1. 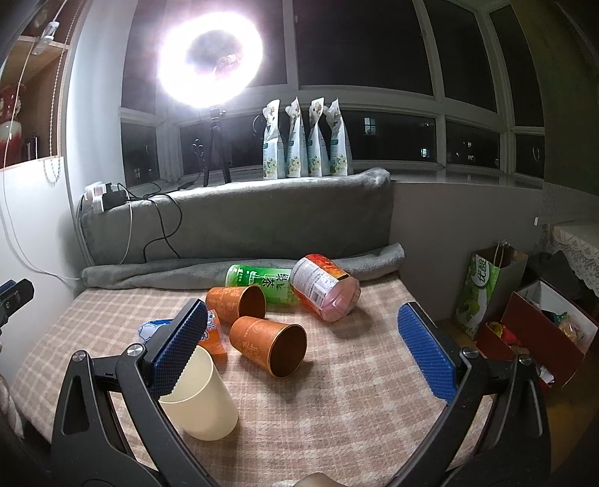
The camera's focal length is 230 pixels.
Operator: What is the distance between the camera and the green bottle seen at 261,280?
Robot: 38.3 cm
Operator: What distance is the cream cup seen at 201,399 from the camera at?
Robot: 13.8 cm
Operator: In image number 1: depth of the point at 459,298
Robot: 56.5 cm
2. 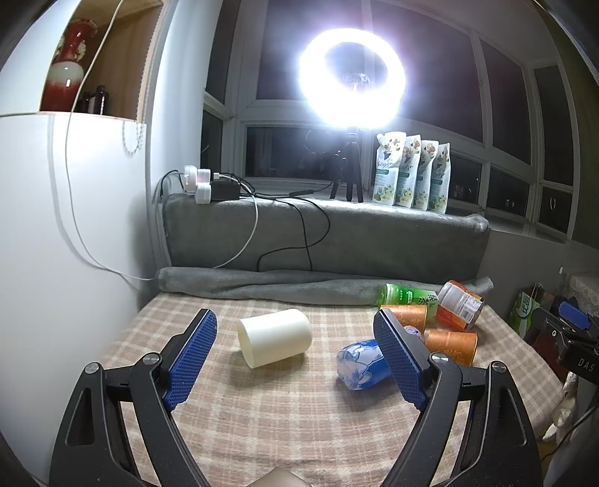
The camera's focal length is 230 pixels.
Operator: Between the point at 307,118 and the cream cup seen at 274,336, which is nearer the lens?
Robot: The cream cup seen at 274,336
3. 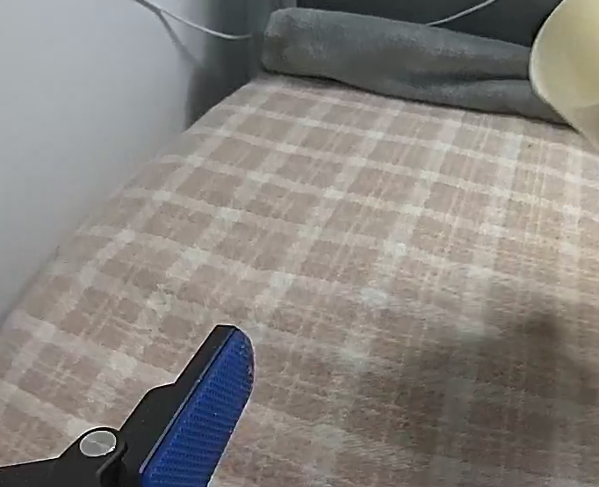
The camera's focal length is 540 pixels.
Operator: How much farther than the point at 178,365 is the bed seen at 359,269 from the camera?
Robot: 4.2 cm
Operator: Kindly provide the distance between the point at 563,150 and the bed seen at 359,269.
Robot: 20.1 cm
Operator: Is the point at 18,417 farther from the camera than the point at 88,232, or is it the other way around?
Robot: The point at 88,232
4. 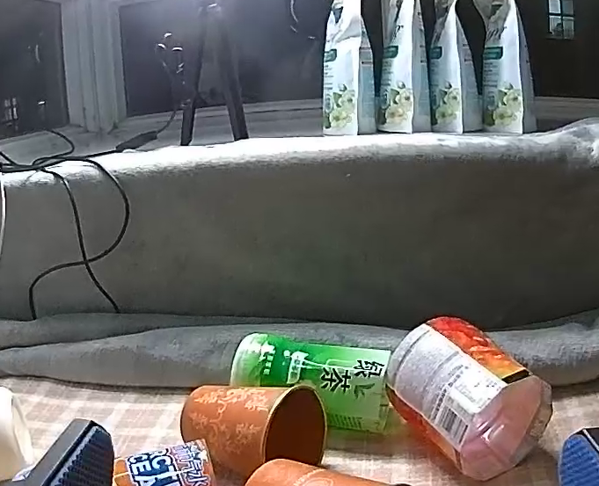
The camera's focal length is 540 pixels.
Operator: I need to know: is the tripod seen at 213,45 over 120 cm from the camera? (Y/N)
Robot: N
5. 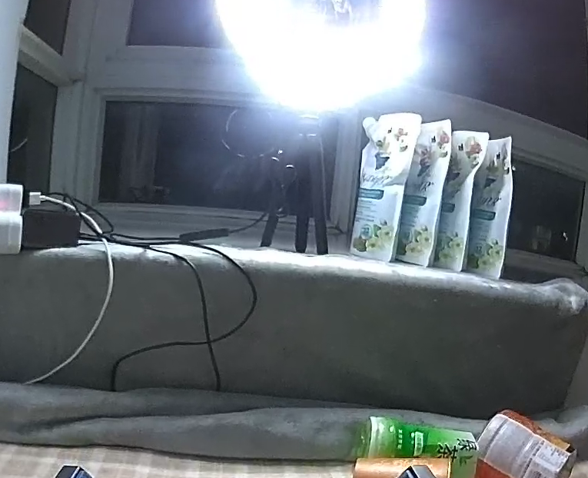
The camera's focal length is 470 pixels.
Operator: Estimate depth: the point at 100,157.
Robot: 119.0 cm
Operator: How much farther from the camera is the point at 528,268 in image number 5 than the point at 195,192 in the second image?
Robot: 94.1 cm
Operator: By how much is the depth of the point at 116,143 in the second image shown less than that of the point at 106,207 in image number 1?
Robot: 11.4 cm
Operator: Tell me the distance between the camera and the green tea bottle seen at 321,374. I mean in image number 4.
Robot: 37.7 cm
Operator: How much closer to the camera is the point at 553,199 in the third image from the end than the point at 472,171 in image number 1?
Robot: 88.4 cm
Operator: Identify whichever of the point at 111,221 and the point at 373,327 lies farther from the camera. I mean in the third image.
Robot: The point at 111,221
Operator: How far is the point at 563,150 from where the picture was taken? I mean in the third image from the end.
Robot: 36.1 cm
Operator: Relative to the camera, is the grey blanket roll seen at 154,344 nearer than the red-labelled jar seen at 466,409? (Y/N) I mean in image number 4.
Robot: N
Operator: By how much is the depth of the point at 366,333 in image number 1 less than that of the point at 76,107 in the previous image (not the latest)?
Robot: 87.9 cm
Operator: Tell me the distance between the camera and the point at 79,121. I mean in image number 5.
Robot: 111.5 cm
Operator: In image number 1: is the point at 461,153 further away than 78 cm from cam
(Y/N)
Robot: Y
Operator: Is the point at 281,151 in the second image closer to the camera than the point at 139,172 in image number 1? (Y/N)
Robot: N
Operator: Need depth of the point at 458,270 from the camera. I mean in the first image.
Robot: 54.2 cm
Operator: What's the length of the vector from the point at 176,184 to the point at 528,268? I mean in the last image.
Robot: 108.8 cm
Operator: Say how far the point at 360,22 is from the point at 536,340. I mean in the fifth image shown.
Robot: 47.1 cm
